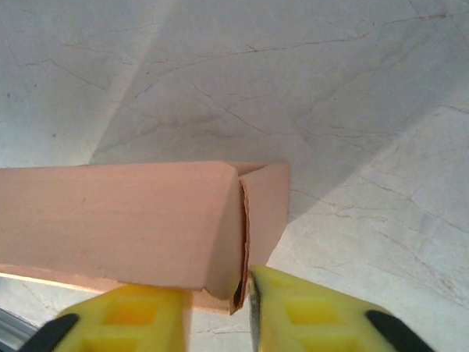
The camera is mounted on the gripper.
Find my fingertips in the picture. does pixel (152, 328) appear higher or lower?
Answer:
lower
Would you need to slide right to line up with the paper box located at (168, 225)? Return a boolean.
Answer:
false
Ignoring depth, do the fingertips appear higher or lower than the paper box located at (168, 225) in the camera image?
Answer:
lower
